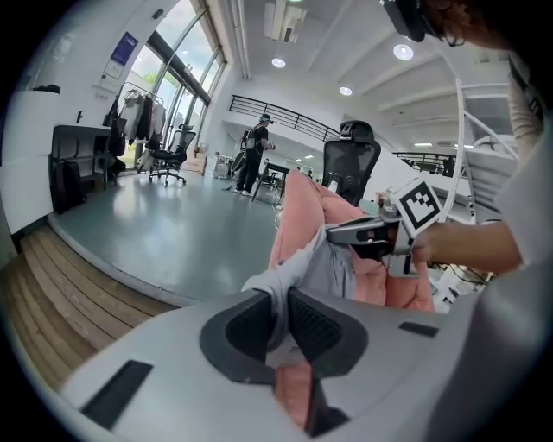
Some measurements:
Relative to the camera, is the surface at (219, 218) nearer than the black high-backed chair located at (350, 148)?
nope
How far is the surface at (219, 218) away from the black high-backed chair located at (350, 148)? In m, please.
1.38 m
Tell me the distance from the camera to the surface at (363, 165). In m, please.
0.81 m
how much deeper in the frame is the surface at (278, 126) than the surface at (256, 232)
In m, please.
3.78 m
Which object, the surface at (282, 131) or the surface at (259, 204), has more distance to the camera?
the surface at (282, 131)
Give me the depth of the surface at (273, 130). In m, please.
5.11 m
